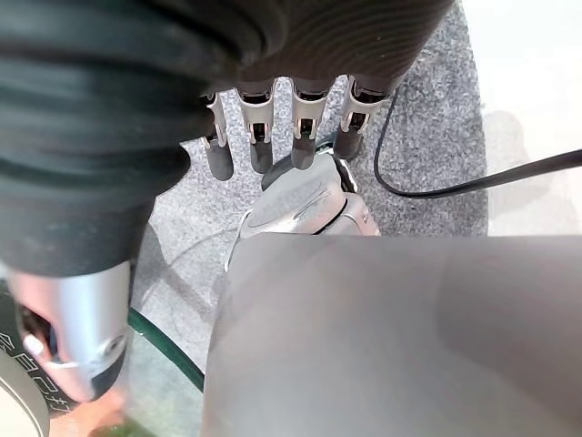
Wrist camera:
closer to camera: pixel (376,286) or pixel (159,84)?
Pixel (159,84)
Estimate the camera's range to pixel (378,269).
3.7in
Kindly provide the distance between pixel (152,235) and pixel (436,393).
24.7in
